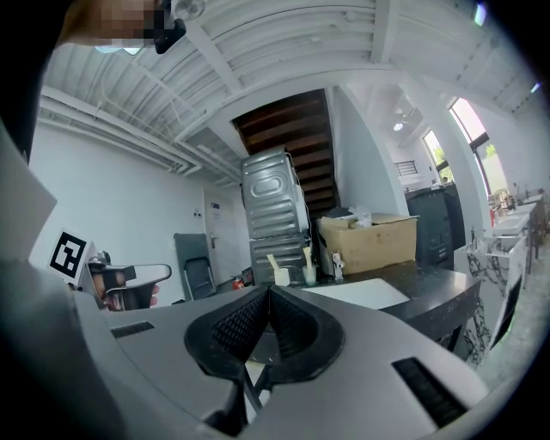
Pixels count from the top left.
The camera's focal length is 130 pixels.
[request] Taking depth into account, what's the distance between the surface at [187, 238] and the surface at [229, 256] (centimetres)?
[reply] ~124.2 cm.
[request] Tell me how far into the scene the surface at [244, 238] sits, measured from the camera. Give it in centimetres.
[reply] ~328.7 cm.
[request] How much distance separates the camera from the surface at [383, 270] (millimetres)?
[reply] ~583 mm.
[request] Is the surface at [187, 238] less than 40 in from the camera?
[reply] No.
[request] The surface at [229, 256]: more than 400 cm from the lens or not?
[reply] No.
